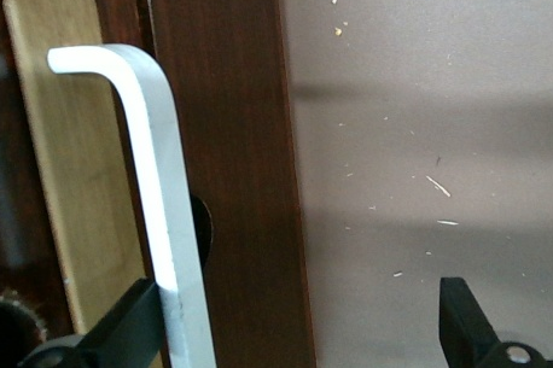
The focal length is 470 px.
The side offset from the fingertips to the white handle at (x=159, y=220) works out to 4 centimeters left.
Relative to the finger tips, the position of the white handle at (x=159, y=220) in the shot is higher.
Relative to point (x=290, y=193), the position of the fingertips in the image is lower.
